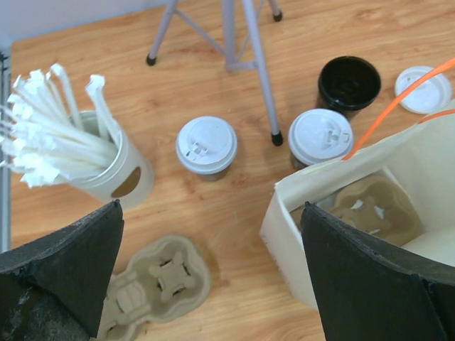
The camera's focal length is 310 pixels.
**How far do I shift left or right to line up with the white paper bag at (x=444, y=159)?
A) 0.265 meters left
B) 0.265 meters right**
B) 0.265 meters right

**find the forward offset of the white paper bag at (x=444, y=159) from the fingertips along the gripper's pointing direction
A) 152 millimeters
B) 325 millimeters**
A) 152 millimeters

